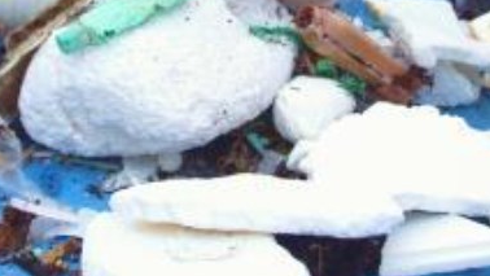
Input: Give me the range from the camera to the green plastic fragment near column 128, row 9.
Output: roughly 2.2 m
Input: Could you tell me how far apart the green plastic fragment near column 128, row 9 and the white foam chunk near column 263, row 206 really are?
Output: roughly 0.4 m
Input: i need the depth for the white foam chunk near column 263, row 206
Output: roughly 2.0 m
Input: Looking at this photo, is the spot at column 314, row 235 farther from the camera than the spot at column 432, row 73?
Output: no
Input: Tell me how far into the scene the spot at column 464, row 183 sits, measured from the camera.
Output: roughly 2.2 m
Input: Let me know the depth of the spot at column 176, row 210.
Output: roughly 2.0 m
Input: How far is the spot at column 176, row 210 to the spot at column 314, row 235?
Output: roughly 0.2 m
